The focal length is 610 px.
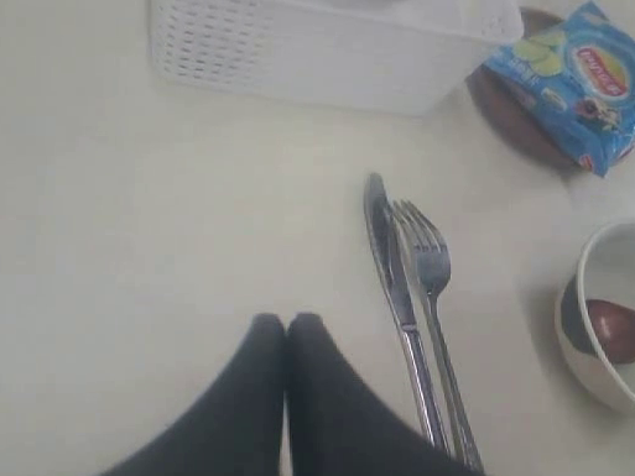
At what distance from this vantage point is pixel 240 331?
0.33 meters

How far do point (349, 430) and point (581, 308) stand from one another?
309 mm

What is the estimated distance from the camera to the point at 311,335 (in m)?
0.11

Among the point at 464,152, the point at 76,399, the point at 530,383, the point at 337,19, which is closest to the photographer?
the point at 76,399

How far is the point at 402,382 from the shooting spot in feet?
1.15

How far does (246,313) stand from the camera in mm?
336

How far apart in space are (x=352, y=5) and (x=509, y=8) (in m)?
0.14

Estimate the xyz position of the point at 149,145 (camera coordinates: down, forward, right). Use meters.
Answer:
(-0.056, 0.360, -0.101)

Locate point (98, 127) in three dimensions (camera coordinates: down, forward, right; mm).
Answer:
(-65, 353, -129)

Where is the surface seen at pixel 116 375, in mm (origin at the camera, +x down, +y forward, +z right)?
(67, 299, -98)

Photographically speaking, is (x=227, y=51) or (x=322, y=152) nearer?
(x=227, y=51)

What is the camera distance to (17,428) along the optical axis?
10.83 inches

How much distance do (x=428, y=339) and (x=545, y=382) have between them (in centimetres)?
8.0

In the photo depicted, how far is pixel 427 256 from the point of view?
14.53 inches

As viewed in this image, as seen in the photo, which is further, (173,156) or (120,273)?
(173,156)

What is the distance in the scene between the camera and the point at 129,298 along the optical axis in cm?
31.7

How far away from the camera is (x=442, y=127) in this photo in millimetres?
451

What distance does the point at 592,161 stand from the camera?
42.6 centimetres

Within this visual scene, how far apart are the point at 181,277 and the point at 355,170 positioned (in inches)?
5.59

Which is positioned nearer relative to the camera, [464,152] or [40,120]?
[40,120]

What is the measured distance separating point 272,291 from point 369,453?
0.918ft

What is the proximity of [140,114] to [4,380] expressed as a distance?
17.0cm

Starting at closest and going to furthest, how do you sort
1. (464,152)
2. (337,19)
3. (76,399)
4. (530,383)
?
(76,399) < (337,19) < (530,383) < (464,152)
